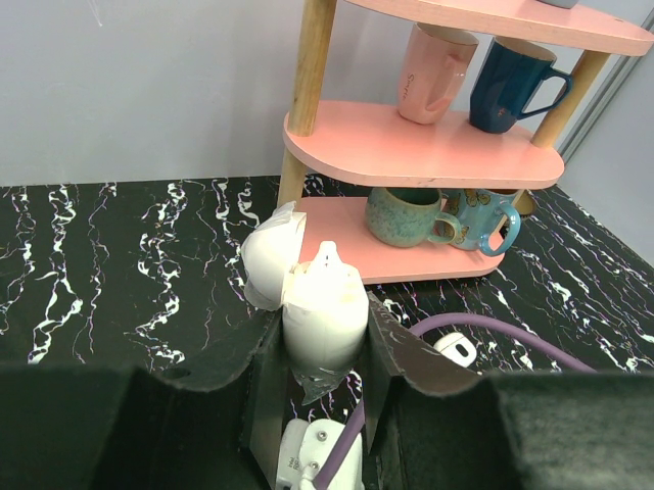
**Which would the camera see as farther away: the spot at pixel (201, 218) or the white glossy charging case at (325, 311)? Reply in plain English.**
Of the spot at pixel (201, 218) and the white glossy charging case at (325, 311), the one with the larger depth is the spot at pixel (201, 218).

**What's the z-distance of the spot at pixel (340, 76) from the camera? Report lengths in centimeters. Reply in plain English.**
In camera coordinates, the spot at pixel (340, 76) has a depth of 62.9 cm.

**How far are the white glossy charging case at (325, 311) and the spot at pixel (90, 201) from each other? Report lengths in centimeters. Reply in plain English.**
The white glossy charging case at (325, 311) and the spot at pixel (90, 201) sit about 60.9 cm from each other.

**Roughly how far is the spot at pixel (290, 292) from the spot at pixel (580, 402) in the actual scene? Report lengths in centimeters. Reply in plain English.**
The segment joining the spot at pixel (290, 292) and the spot at pixel (580, 402) has a length of 7.8 cm.

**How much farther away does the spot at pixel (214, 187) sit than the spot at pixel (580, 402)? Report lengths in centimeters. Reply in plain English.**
The additional distance from the camera to the spot at pixel (214, 187), beyond the spot at pixel (580, 402), is 63.2 cm.

